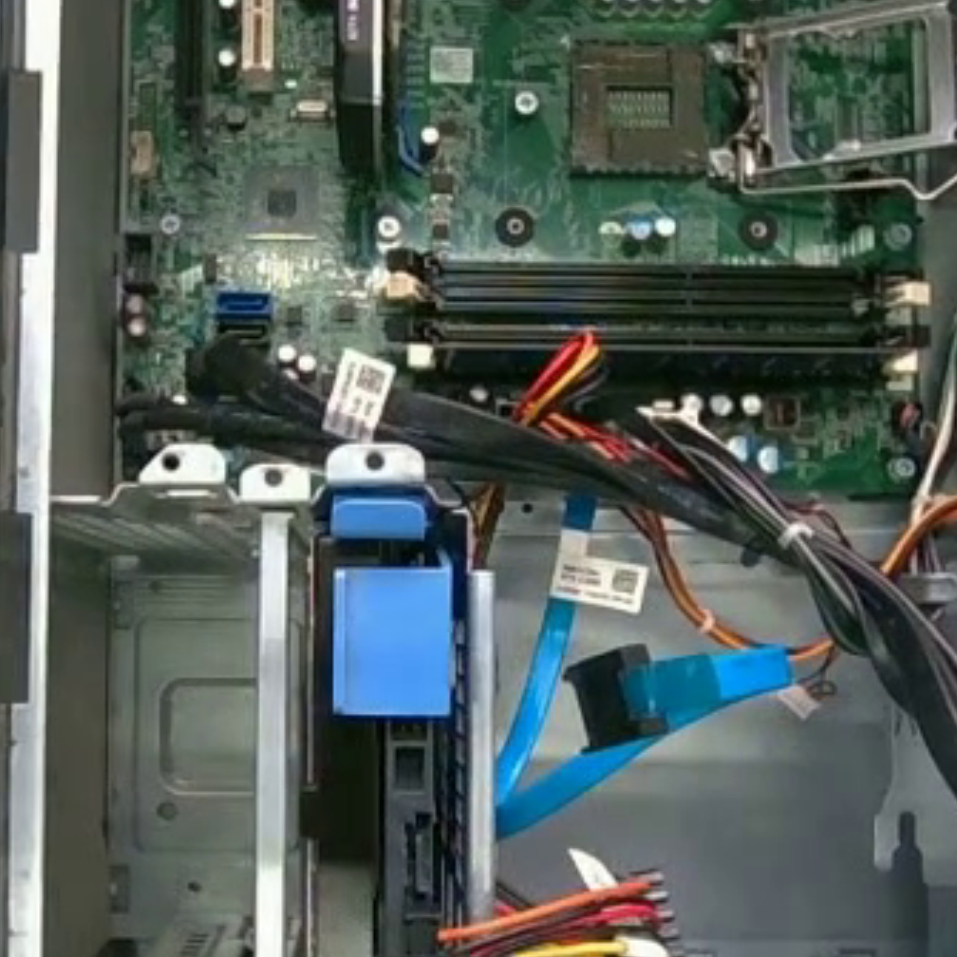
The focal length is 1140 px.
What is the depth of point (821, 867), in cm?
35.5
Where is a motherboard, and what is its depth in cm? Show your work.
Pixel: (451, 123)
Edge pixels: (123, 154), (911, 189)
Size in the image = √((911 - 123)² + (189 - 154)²) = 789 px
Real size ≈ 24.0 cm
Depth = focal length · real size / size in the image = 1140 · 24.0 / 789 = 34.7 cm
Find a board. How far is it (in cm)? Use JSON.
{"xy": [243, 200], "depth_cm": 34.6}
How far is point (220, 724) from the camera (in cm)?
35.3
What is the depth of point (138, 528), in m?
0.259
